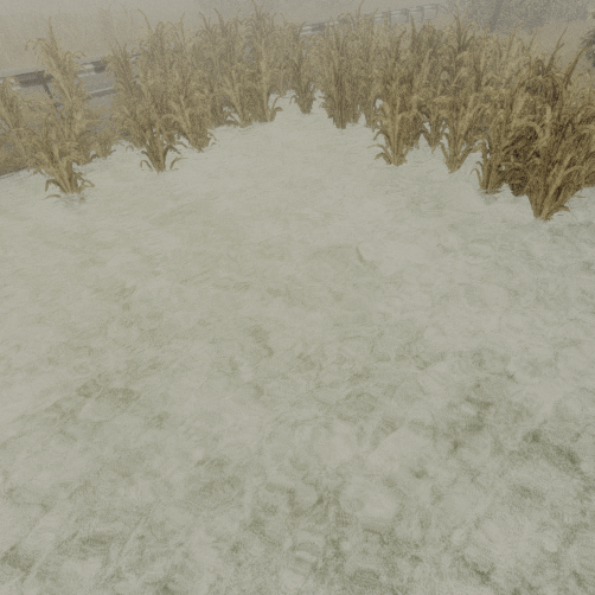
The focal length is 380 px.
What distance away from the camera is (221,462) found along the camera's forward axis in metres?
3.57

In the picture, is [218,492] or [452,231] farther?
[452,231]

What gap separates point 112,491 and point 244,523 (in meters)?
1.23

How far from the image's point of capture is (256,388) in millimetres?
4155

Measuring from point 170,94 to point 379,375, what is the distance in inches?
299

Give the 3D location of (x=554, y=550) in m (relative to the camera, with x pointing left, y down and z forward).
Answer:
(-1.90, 1.86, 2.80)

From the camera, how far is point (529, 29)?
1595 centimetres

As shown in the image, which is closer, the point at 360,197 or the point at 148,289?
the point at 148,289

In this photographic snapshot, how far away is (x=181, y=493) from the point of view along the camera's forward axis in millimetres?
3392

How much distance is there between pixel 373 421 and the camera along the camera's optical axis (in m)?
3.74

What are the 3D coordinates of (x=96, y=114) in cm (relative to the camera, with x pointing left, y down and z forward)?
(497, -456, 945)

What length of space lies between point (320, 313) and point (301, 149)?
5.46m

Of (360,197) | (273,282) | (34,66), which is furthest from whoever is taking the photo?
(34,66)

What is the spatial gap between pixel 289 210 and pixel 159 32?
6.88 metres

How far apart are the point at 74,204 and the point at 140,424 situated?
4949 mm

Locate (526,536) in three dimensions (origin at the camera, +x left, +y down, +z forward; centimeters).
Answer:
(-175, 181, 289)

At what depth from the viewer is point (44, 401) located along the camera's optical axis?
13.9ft

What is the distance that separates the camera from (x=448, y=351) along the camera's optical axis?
418 cm

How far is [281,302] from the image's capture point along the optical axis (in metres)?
5.15

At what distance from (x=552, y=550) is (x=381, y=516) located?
1249mm

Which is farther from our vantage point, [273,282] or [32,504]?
[273,282]

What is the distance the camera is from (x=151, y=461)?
363 cm

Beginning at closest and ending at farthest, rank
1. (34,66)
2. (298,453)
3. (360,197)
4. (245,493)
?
(245,493), (298,453), (360,197), (34,66)
